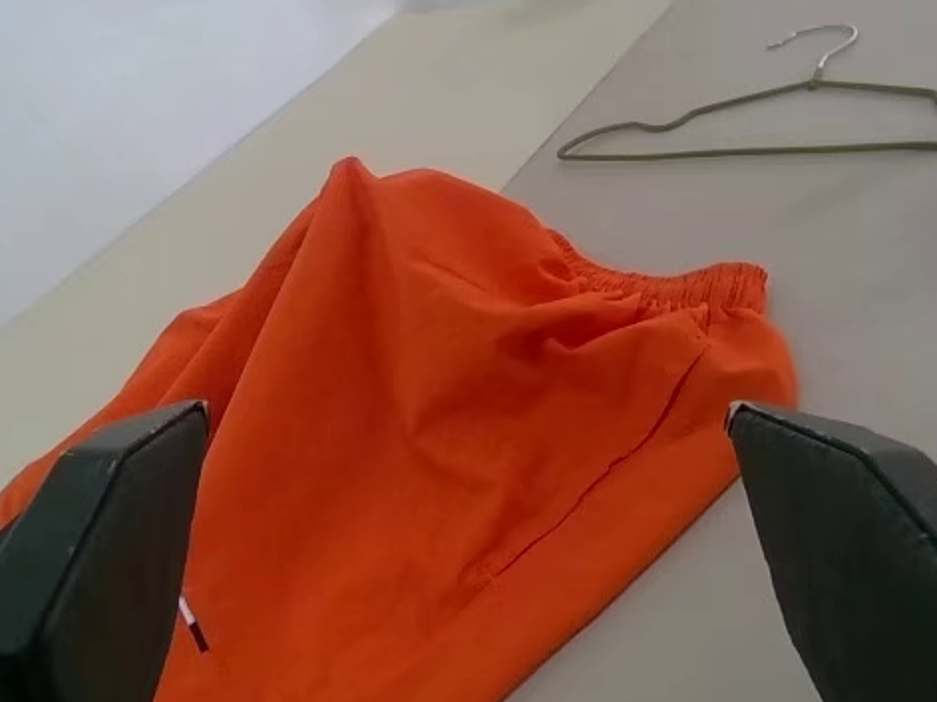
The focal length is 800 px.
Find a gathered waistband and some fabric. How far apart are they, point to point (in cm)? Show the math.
Gathered waistband: pixel (727, 283), depth ≈ 34.7 cm
Fabric: pixel (466, 416), depth ≈ 33.3 cm
Difference in the image plane ≈ 12.9 cm
Depth difference = 34.7 - 33.3 = 1.4 cm
Total distance = √(difference in the image plane² + depth difference²) = √(12.9² + 1.4²) = 13.0 cm
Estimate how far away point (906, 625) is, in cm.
7.0
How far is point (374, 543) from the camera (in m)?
0.318
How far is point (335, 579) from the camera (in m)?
0.315
